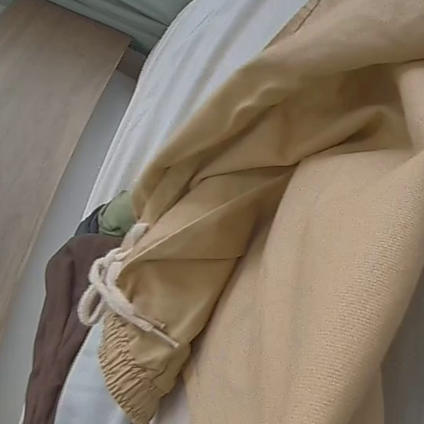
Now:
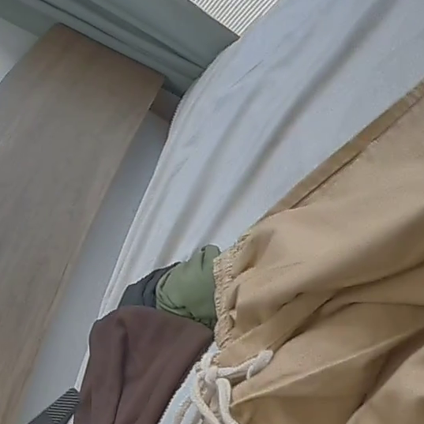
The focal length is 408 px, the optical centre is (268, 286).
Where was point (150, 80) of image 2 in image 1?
[116, 41]
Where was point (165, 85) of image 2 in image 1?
[131, 45]
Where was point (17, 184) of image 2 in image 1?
out of view
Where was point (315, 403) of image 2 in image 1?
[184, 265]
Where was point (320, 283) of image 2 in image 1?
[178, 157]
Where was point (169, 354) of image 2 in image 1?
hidden
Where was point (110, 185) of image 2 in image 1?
[79, 143]
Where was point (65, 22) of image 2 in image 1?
out of view
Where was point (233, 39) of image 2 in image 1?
out of view
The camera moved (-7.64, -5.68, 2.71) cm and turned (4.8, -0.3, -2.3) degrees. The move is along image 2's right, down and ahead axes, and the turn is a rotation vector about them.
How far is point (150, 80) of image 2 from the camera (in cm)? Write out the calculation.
Same point in image 1: (116, 41)
Lens distortion: too large to triangulate
Depth: about 116.2 cm
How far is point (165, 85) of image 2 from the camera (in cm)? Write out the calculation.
Same point in image 1: (131, 45)
Lens distortion: too large to triangulate
Depth: about 121.5 cm
